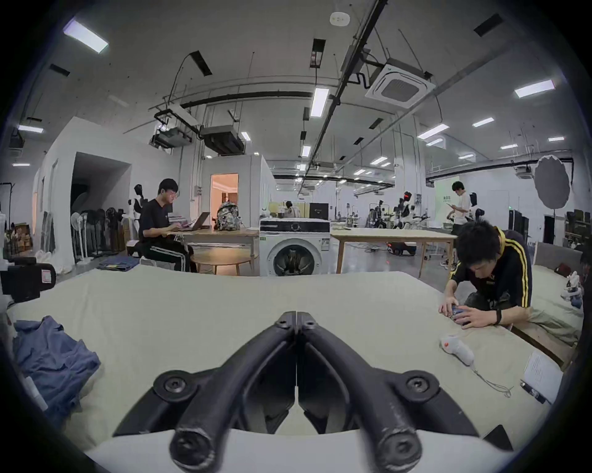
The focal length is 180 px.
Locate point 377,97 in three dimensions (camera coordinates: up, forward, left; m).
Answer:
(2.709, 2.444, -1.582)

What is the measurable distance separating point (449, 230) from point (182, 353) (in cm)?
495.1

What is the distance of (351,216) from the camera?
787.2 centimetres

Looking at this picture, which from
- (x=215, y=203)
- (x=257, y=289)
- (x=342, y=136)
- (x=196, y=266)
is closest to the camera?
(x=257, y=289)

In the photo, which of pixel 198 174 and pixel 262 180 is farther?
pixel 262 180

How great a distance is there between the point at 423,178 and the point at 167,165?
937.1cm

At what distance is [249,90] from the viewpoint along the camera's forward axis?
3.982 m

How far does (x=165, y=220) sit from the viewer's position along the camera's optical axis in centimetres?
156.0

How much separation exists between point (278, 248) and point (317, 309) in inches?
34.51

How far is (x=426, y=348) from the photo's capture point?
32.8cm

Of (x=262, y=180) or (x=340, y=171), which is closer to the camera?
(x=262, y=180)

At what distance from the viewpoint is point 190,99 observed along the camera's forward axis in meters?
3.938

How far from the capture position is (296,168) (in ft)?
27.840

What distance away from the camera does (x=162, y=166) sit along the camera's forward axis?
4462 mm

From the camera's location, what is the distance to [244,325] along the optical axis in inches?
19.14

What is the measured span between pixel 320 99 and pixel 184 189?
5106 millimetres

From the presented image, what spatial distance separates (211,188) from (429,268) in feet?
23.452

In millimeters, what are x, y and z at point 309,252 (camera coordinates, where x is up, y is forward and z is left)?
(-132, 1465, -115)

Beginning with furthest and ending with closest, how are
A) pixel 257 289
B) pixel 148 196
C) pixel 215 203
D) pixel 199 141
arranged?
pixel 215 203
pixel 199 141
pixel 148 196
pixel 257 289

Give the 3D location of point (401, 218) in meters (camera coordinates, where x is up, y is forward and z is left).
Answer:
(0.461, 3.850, -2.621)

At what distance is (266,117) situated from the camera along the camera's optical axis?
640.8 cm

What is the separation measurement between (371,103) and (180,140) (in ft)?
22.550

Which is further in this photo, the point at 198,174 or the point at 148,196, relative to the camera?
the point at 198,174
